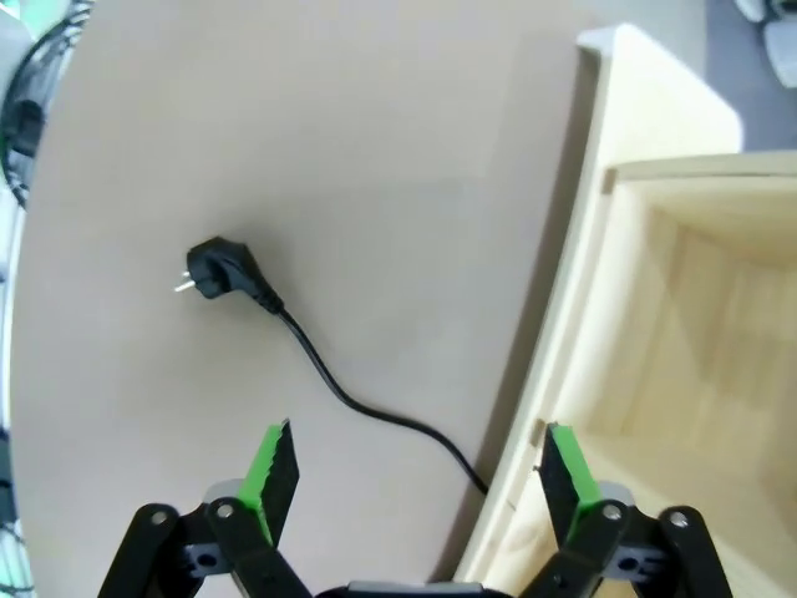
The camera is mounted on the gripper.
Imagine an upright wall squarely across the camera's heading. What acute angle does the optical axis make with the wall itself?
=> 18 deg
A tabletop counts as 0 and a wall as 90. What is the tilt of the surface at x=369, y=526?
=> 0 deg
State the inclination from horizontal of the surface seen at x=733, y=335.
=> 88 deg
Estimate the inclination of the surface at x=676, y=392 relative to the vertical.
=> 88 deg
